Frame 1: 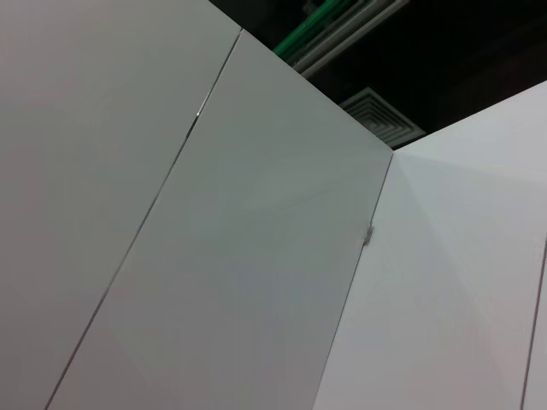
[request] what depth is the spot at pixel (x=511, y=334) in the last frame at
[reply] 642 mm
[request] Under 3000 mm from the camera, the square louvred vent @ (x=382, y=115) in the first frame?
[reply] no
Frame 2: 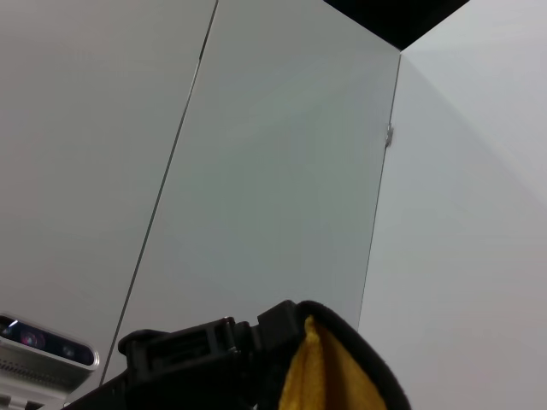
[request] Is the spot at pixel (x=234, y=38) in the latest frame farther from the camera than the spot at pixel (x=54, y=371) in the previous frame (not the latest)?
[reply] yes
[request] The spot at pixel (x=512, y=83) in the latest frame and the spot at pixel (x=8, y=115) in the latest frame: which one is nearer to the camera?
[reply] the spot at pixel (x=8, y=115) in the latest frame
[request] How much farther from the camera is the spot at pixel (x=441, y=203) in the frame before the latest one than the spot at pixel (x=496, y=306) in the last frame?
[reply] 231 mm
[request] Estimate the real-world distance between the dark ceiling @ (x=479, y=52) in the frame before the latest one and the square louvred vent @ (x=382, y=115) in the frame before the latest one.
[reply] 758 mm
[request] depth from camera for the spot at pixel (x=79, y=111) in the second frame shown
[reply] 722 mm
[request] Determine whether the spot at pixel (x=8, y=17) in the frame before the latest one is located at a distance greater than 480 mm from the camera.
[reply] yes
